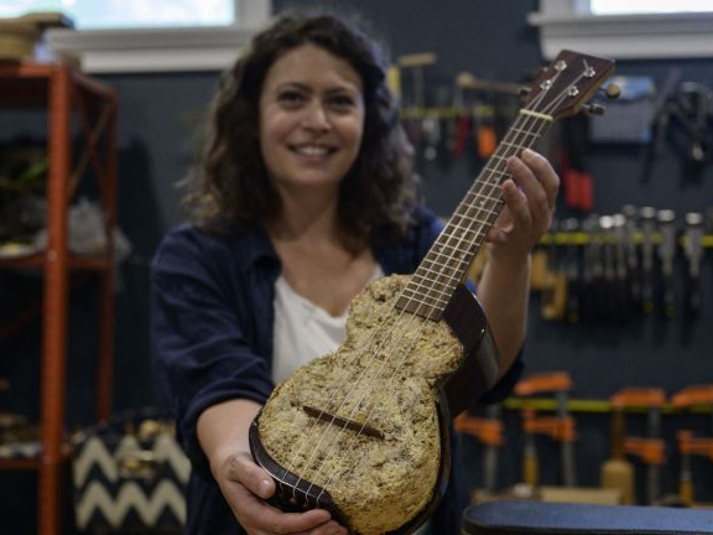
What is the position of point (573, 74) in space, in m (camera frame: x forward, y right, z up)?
(1.23, 0.28, 0.25)

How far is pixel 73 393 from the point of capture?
346cm

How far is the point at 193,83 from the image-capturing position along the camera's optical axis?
347cm

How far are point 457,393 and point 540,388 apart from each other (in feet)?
7.26

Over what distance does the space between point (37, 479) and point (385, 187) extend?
2.34m

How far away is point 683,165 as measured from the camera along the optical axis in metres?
3.27

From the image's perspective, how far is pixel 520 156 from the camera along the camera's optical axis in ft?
3.85

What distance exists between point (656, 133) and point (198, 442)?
8.24 feet

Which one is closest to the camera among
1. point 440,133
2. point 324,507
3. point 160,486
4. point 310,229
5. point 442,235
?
point 324,507

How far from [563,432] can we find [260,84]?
203 centimetres

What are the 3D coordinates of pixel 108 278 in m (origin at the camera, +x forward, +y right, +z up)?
(3.30, -0.87, -0.04)

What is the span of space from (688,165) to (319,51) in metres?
2.16

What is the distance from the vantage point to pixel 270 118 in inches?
57.6

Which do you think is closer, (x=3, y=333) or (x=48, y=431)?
(x=48, y=431)

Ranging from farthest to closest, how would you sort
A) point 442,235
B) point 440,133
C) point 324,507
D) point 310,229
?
point 440,133 → point 310,229 → point 442,235 → point 324,507

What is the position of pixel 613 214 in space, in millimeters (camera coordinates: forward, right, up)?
(3295, 899, 184)

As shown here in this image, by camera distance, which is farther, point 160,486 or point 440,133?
point 440,133

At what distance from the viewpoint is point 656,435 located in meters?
3.17

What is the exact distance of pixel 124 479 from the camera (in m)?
2.83

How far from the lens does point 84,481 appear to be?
2.83 m

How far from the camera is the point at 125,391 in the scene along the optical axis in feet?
11.3

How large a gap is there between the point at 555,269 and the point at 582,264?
0.11 metres
